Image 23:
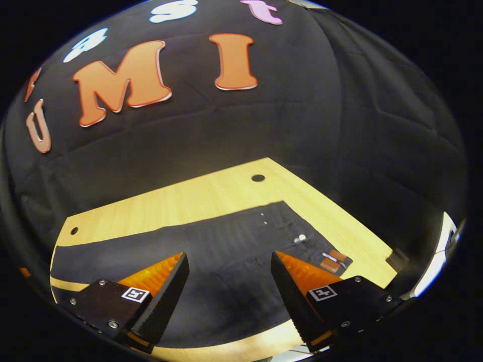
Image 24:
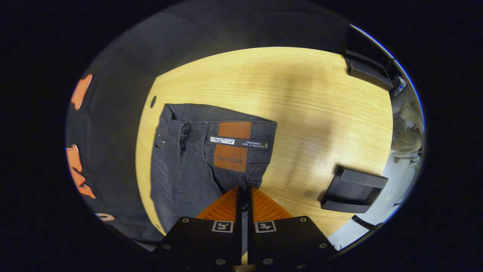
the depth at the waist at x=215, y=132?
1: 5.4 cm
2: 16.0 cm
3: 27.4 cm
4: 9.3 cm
2

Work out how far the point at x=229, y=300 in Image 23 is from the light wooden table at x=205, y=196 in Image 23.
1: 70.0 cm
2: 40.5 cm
2

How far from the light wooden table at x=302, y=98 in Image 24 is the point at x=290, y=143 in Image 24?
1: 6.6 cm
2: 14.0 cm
1

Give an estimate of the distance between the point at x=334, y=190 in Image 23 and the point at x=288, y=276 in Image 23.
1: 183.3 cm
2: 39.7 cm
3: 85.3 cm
3

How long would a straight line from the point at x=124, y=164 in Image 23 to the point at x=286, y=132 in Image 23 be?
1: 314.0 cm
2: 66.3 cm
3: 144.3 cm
2

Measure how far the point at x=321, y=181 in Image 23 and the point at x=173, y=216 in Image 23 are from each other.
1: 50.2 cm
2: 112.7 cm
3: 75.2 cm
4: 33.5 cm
3

